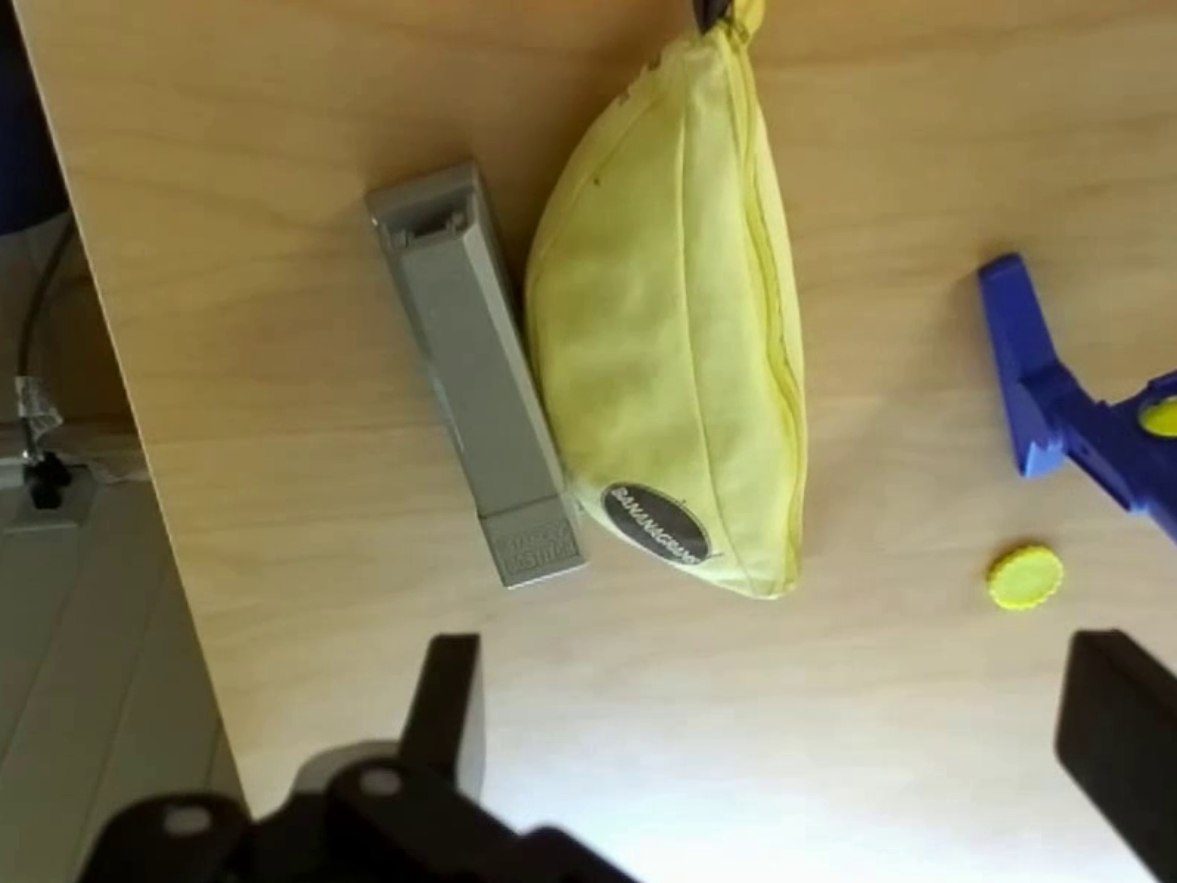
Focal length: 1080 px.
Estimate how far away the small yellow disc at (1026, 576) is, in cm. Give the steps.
Real span ≈ 3.3 cm
Endpoints: (989, 595), (1059, 560)
Span in the image = sqrt((1059 - 989)^2 + (595 - 560)^2) = 78 px
Depth = focal length * real span / span in the image = 1080 * 3.3 / 78 = 45.7 cm
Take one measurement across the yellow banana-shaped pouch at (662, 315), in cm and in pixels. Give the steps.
Real span ≈ 17.1 cm
Endpoints: (639, 77), (688, 570)
Span in the image = sqrt((688 - 639)^2 + (570 - 77)^2) = 495 px
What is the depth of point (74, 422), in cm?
116.7
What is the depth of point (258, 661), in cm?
45.3
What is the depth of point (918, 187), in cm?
36.7
